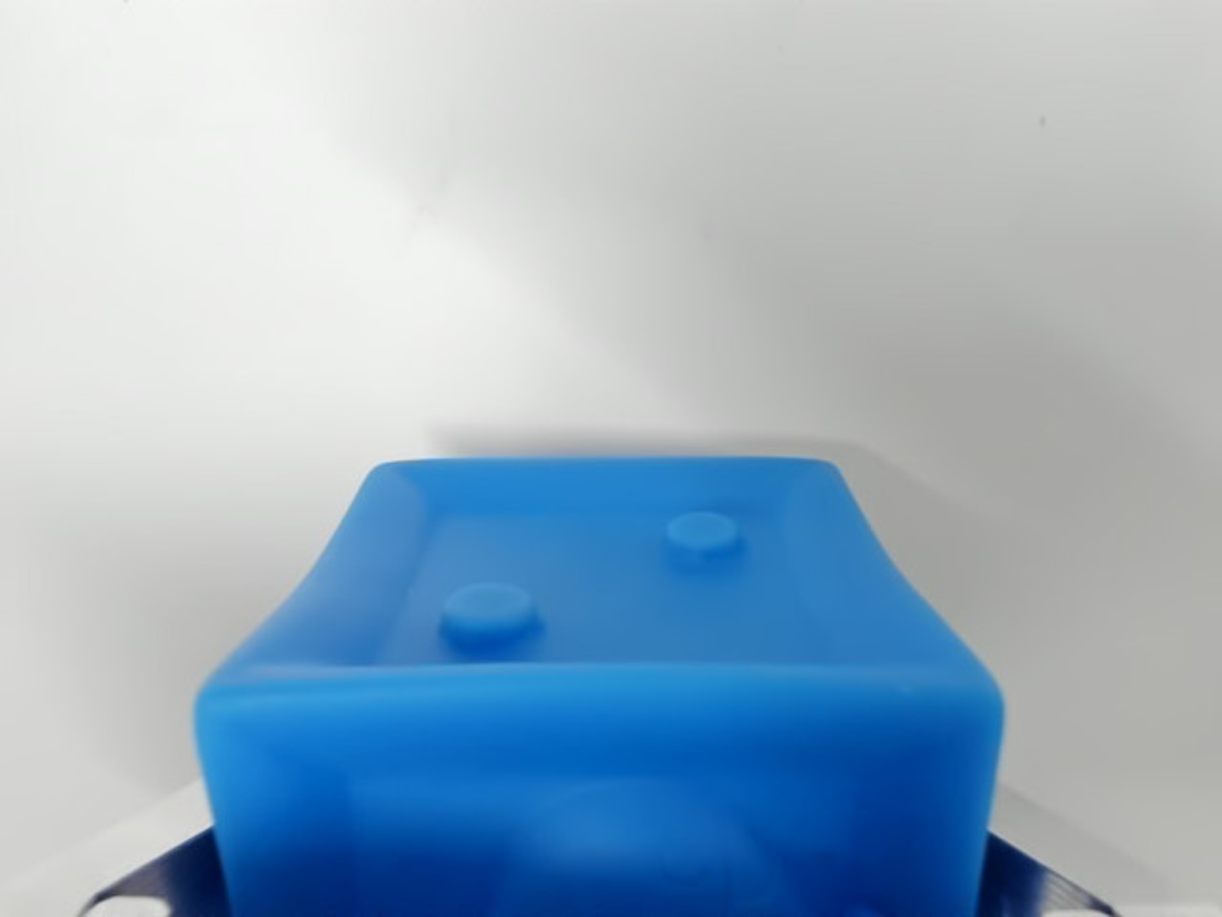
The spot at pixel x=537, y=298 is 0.000 m above the tabletop.
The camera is 0.124 m above the tabletop.
